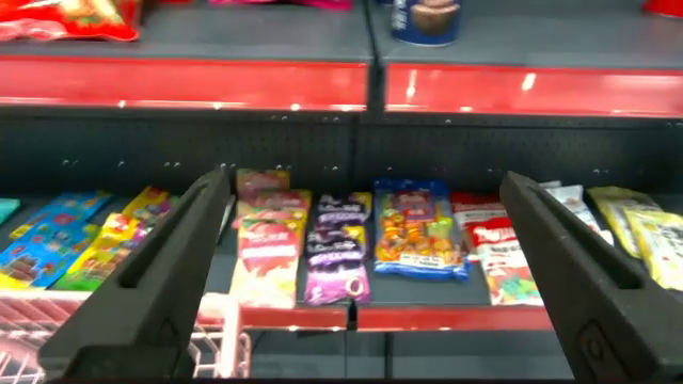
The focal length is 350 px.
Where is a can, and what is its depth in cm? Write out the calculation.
Location: (425, 19)
Edges: (392, 23), (458, 23)
Size in the image = 458 - 392 = 66 px
Actual size ≈ 6.0 cm
Depth = focal length · actual size / size in the image = 350 · 6.0 / 66 = 31.8 cm
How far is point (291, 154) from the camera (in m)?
0.71
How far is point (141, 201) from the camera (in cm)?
73.4
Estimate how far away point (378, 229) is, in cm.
65.3
